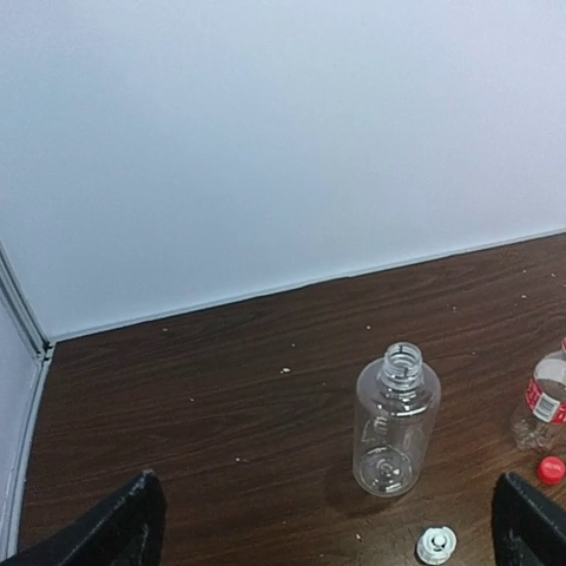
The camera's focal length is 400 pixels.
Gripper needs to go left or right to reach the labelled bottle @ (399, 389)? right
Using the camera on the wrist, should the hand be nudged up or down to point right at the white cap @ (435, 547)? down
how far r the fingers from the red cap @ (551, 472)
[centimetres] roughly 37.1 cm
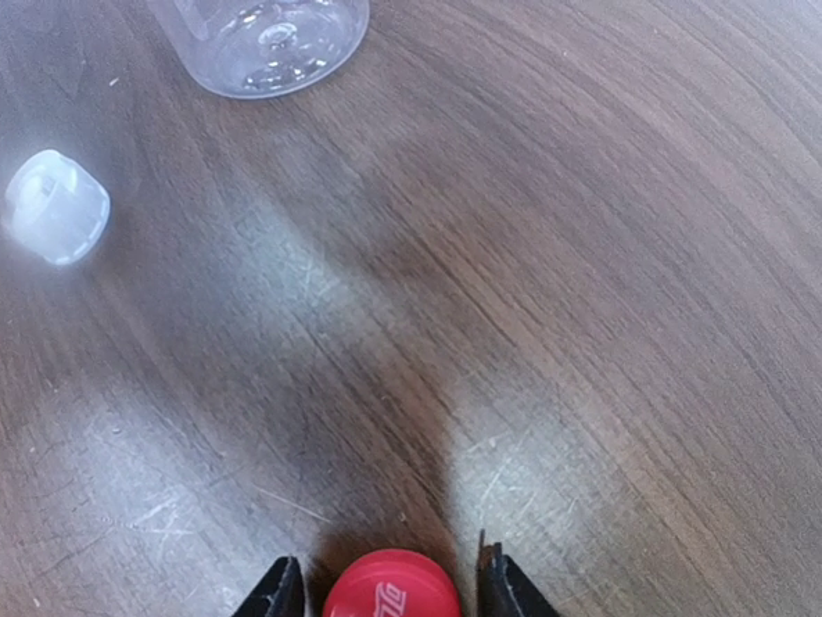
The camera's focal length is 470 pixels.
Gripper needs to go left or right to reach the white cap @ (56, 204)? left
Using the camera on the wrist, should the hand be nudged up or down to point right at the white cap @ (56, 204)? up
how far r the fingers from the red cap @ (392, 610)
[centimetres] roughly 0.8 cm
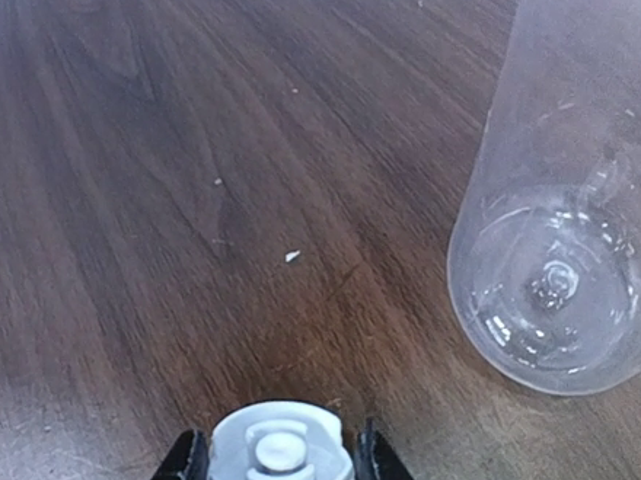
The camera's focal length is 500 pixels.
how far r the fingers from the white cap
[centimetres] roughly 0.9 cm
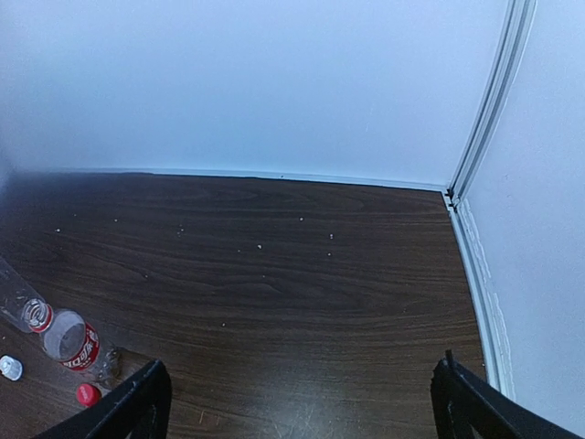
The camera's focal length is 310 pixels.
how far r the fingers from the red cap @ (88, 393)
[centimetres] roughly 36.9 cm
